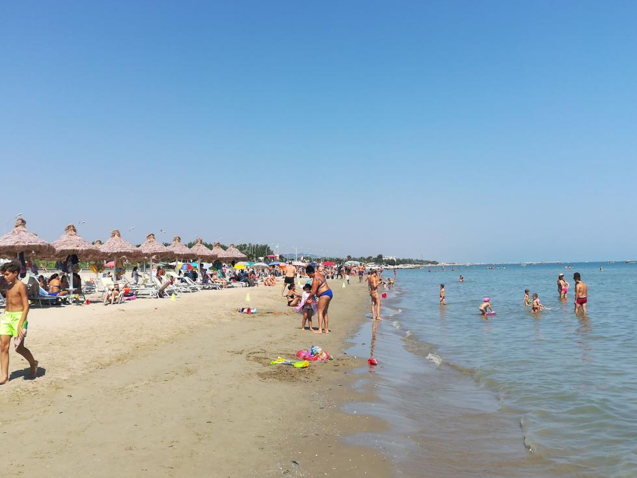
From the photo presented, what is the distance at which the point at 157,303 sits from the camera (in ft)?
51.7

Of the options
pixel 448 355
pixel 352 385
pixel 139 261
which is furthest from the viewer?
pixel 139 261

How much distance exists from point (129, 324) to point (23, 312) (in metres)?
4.96

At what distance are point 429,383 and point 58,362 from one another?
227 inches

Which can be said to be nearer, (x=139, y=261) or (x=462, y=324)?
(x=462, y=324)

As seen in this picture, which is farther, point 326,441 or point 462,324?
point 462,324

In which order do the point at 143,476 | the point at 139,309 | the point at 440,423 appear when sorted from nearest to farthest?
1. the point at 143,476
2. the point at 440,423
3. the point at 139,309

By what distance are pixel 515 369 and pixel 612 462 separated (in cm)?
413

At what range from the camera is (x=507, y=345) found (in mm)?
11153

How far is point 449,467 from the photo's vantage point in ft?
13.8

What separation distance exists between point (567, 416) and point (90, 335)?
8169mm

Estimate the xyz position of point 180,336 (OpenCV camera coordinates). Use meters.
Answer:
(-2.92, 2.06, 9.47)

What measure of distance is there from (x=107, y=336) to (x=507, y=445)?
729 cm

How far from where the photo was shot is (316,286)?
10.9 metres

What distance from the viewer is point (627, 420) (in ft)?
18.7

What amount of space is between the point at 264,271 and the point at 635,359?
38588 mm

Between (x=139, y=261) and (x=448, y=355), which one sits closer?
(x=448, y=355)

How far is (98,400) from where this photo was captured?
5060 mm

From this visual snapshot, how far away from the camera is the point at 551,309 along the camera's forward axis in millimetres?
19356

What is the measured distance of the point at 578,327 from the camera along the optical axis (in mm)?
14086

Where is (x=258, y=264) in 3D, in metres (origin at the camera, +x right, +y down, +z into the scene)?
(-5.69, 2.45, 42.37)

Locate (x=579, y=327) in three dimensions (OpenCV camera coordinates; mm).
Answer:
(8022, 2740, 14087)

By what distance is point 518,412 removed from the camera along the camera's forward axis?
604 centimetres
